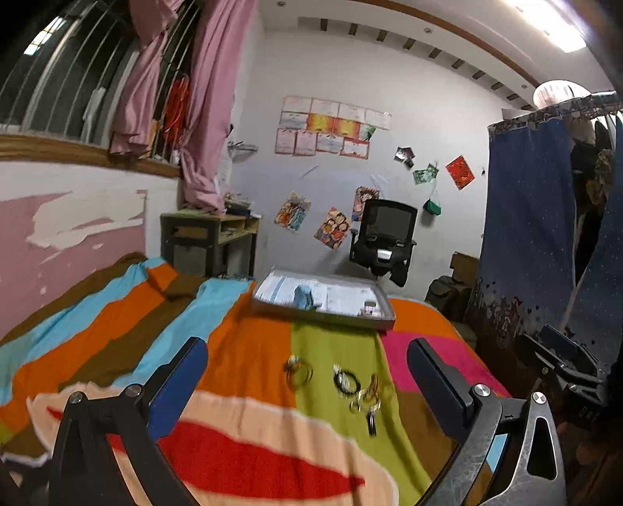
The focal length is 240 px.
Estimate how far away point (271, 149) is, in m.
2.220
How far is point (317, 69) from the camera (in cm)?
198.4
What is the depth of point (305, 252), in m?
2.465
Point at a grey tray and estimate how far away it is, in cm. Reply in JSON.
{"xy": [384, 322], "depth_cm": 53.8}
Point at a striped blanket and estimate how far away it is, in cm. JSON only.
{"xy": [249, 440], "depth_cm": 28.1}
